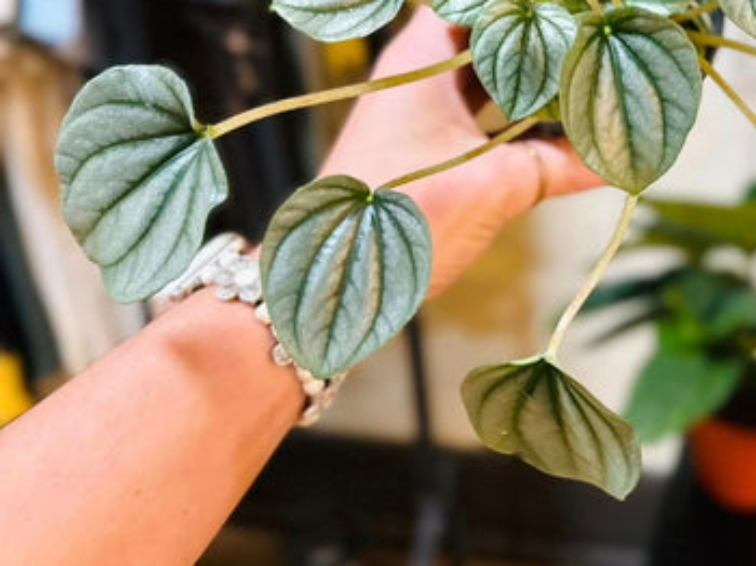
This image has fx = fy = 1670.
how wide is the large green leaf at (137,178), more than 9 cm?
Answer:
No
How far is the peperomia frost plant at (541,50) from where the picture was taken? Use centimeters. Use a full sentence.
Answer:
The peperomia frost plant at (541,50) sits 43.3 cm from the camera.
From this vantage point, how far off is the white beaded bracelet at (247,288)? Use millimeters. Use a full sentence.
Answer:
From the lens, the white beaded bracelet at (247,288) is about 505 mm away.
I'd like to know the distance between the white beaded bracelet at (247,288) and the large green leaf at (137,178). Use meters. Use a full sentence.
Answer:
distance from the white beaded bracelet at (247,288) to the large green leaf at (137,178) is roughly 0.086 m
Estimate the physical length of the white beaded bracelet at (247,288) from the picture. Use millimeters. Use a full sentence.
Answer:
The true length of the white beaded bracelet at (247,288), not its pixel size, is 63 mm.
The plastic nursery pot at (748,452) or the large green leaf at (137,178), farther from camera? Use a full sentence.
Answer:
Comparing how far the plastic nursery pot at (748,452) and the large green leaf at (137,178) are from the camera, the farther is the plastic nursery pot.
